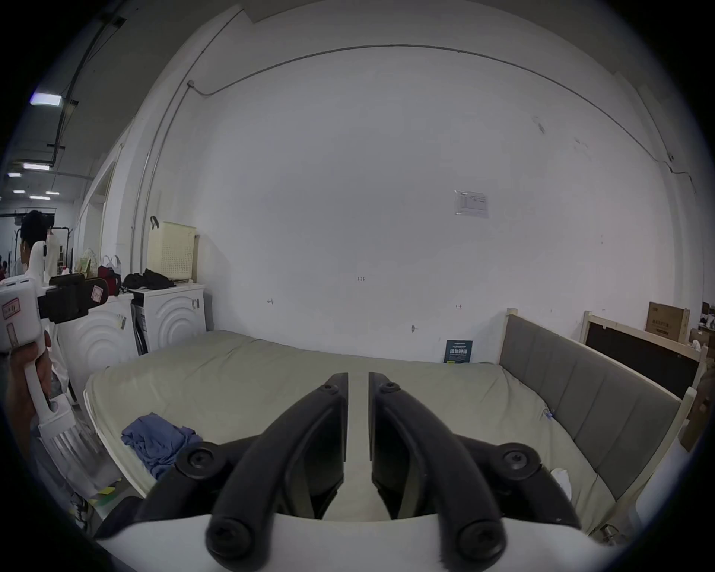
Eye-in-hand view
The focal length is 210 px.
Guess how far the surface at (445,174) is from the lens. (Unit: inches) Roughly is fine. 45
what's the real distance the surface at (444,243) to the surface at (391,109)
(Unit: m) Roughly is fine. 1.06
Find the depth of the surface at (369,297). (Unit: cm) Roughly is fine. 129
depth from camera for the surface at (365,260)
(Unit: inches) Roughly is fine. 50
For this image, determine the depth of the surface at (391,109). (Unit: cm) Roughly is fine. 117
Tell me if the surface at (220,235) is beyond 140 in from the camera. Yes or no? no
